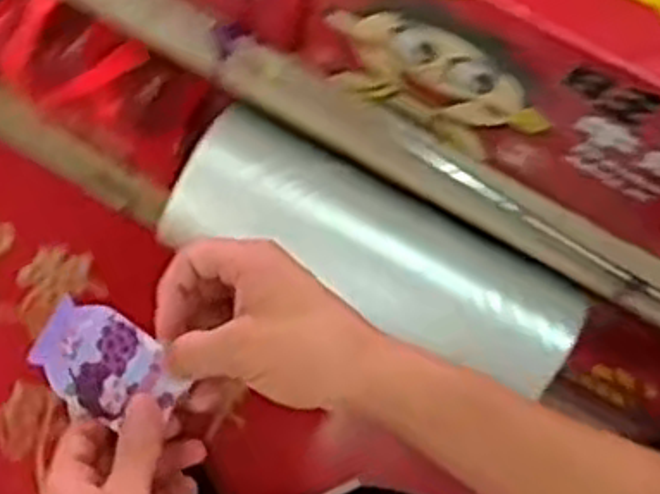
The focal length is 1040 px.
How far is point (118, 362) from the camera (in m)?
0.542
